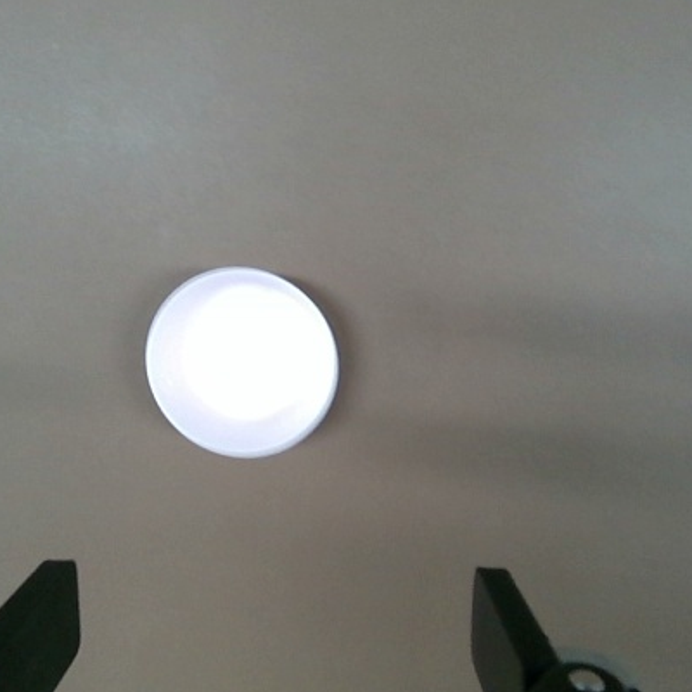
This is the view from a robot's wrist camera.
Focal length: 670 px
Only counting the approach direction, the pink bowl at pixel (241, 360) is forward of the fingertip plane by 292 millimeters.
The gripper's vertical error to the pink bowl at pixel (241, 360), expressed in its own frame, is 31 millimeters up.
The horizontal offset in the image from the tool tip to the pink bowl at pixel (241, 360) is 42 millimeters to the left.
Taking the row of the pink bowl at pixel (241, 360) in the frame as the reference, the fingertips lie below it.
